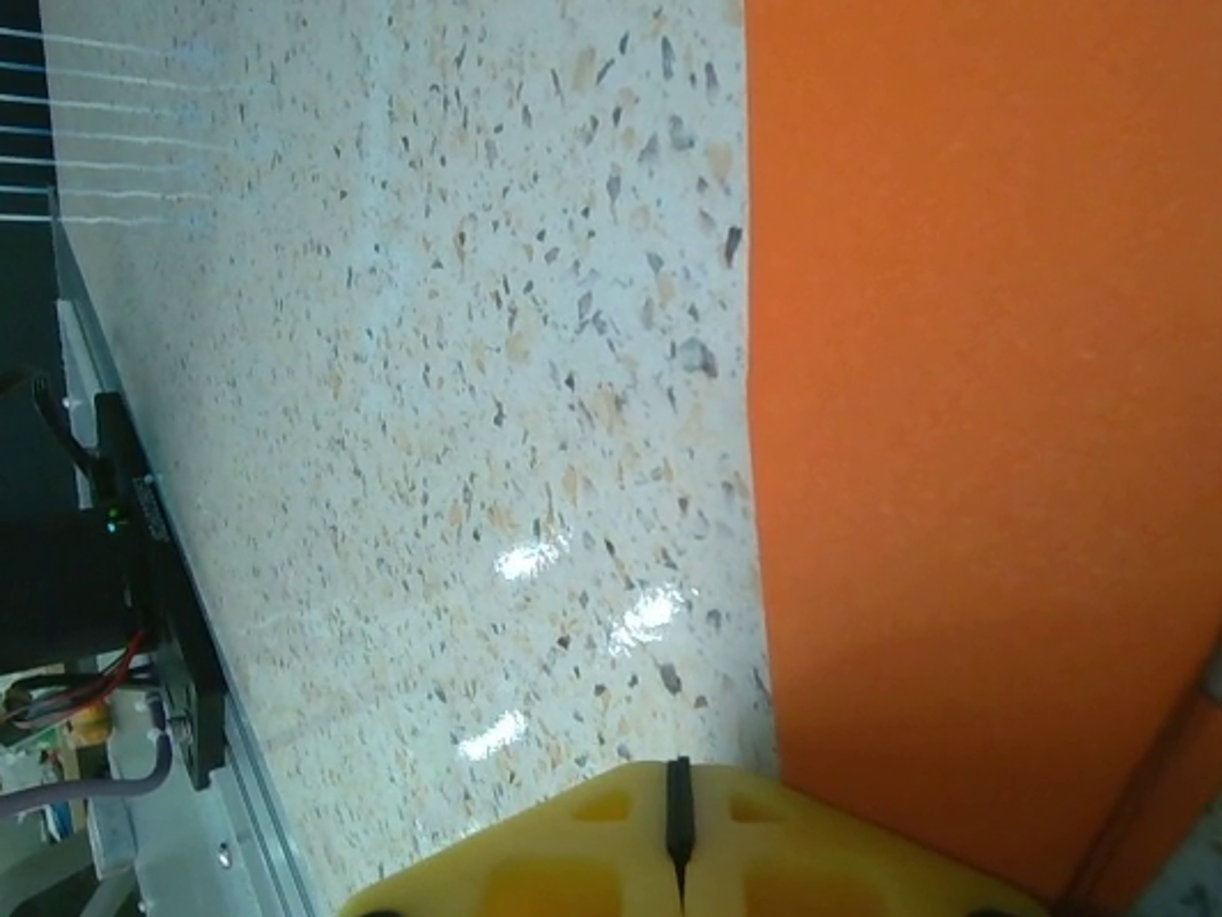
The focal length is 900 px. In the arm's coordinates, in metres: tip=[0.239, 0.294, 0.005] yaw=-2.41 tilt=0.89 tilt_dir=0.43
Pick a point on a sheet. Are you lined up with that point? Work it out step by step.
Sheet: pixel (1039, 380)
Spot straight below the gripper: (729, 793)
Error right in the image ≈ 0.033 m
Error up in the image ≈ 0.047 m
Image right, in the arm's axes = (cos(yaw), sin(yaw)) = (cos(-2.41), sin(-2.41)) = (-0.744, -0.668)
Image up, in the arm's axes = (-sin(yaw), cos(yaw)) = (0.668, -0.744)
Move = error right * image right + error up * image up = 0.033 * (-0.744, -0.668) + 0.047 * (0.668, -0.744) = (0.007, -0.057) m
Goal = tip + move = (0.239, 0.294) + (0.007, -0.057) = (0.246, 0.237) m
Distance to move = sqrt(0.007^2 + (-0.057)^2) = 0.057 m
Lined up (within 0.02 m)? 0.057 >= 0.02, so no
